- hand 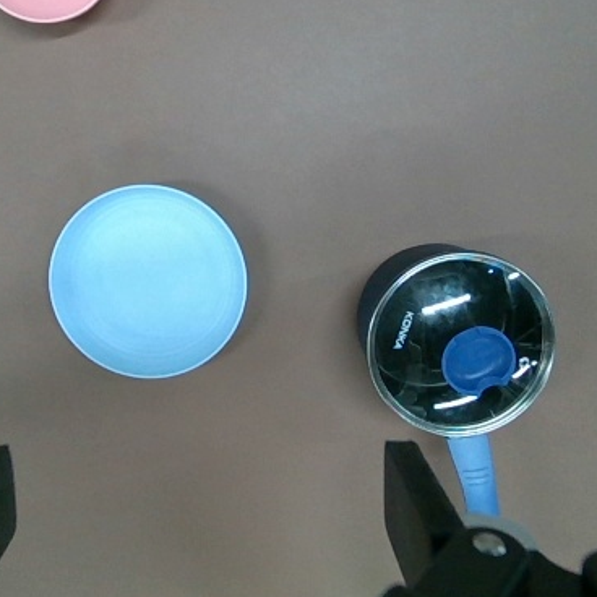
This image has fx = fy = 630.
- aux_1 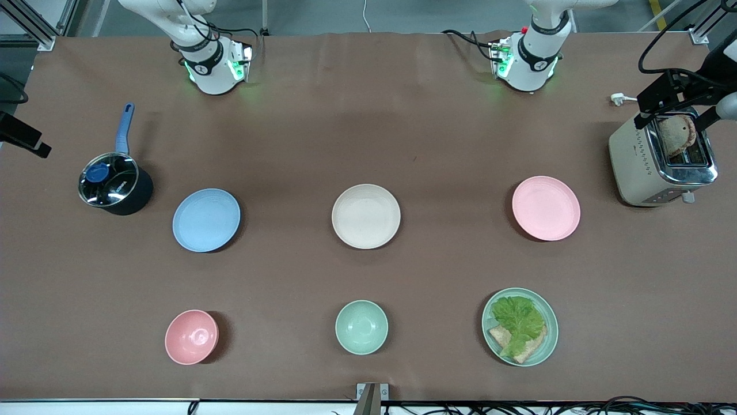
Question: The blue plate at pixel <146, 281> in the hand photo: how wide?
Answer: 199 mm

